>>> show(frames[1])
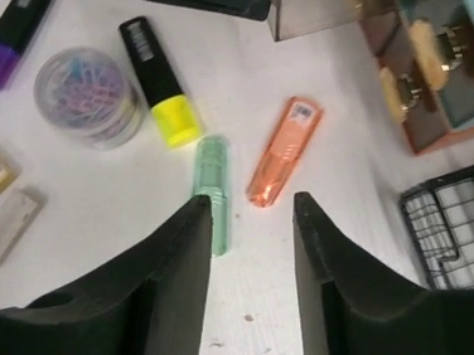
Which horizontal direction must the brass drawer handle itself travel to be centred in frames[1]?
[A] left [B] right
[A] left
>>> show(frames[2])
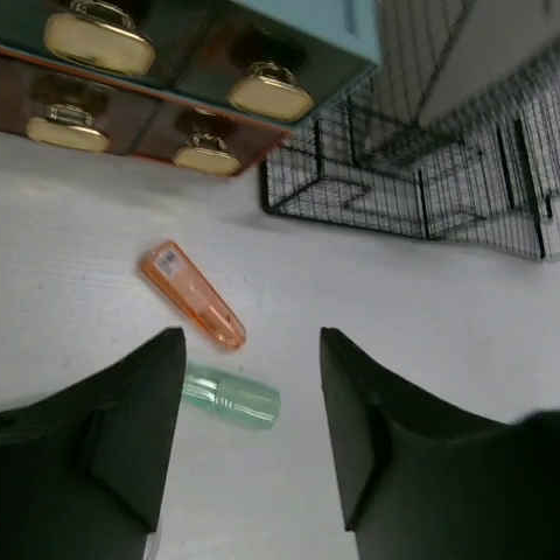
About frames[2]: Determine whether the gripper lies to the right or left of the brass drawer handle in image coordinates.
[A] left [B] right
[B] right
